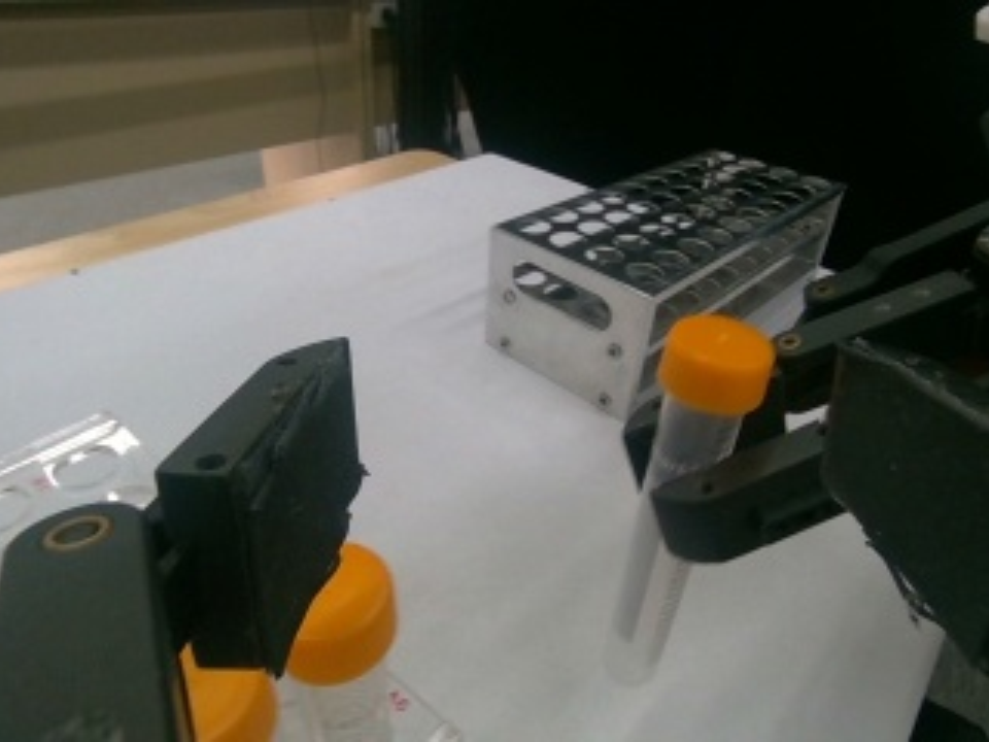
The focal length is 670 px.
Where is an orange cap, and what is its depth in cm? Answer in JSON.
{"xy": [715, 366], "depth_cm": 12.6}
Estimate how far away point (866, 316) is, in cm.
16.1
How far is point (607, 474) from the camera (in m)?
0.312
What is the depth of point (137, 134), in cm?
147.6
